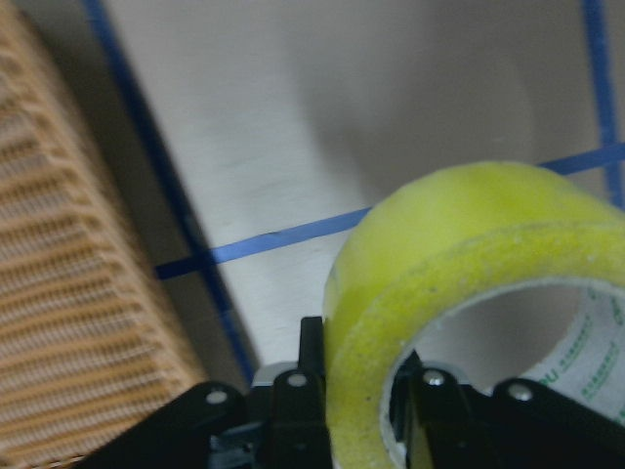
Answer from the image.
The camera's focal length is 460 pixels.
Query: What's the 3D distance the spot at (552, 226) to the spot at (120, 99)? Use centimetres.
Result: about 22.9 centimetres
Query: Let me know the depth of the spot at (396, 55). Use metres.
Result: about 0.231 metres
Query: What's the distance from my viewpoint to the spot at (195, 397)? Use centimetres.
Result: about 10.4 centimetres
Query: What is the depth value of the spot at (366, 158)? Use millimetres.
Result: about 250 millimetres
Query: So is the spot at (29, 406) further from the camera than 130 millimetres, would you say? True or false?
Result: true
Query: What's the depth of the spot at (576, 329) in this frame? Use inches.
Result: about 6.8 inches
